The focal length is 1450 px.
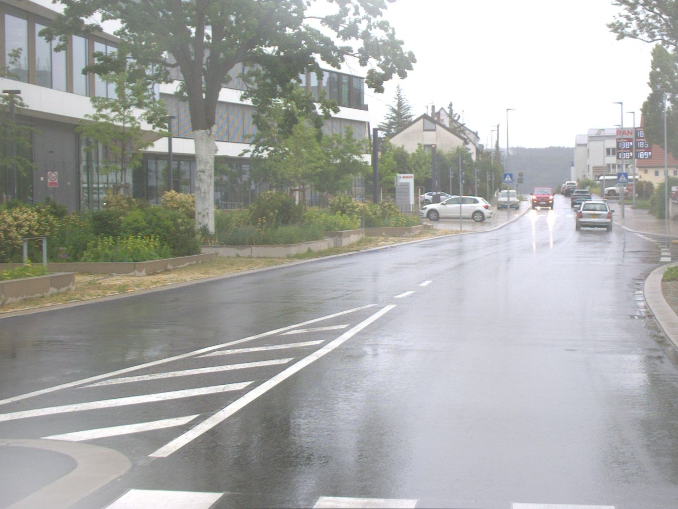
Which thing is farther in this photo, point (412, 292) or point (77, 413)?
point (412, 292)

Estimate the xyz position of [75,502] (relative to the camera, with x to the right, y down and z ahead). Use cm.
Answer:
(-128, 119, 707)

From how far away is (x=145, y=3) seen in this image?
3698 centimetres

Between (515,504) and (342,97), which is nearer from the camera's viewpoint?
(515,504)

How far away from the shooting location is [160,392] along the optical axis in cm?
1099

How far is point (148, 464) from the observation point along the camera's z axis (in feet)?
26.8

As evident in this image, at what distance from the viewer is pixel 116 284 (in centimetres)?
2299

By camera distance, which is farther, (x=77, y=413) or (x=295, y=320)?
(x=295, y=320)

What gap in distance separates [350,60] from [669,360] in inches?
1166

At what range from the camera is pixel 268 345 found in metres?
14.7

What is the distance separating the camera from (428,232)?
5245 cm

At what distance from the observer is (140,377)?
11.7 meters

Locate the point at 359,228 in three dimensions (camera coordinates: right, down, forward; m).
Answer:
(0.64, -0.82, 46.25)

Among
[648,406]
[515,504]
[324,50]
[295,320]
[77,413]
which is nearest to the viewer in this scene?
[515,504]

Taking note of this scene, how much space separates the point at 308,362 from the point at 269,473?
5257mm

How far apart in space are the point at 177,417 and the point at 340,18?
30.5 m

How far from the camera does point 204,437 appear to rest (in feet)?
29.9

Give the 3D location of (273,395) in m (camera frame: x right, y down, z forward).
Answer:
(-0.50, 1.05, 10.92)

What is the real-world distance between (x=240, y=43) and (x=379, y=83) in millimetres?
4694

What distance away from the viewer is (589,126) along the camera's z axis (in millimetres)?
11944

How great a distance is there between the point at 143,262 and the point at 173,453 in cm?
1921

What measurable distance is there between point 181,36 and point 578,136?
2523 centimetres

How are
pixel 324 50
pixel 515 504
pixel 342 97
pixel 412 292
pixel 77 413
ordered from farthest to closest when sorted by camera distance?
1. pixel 342 97
2. pixel 324 50
3. pixel 412 292
4. pixel 77 413
5. pixel 515 504
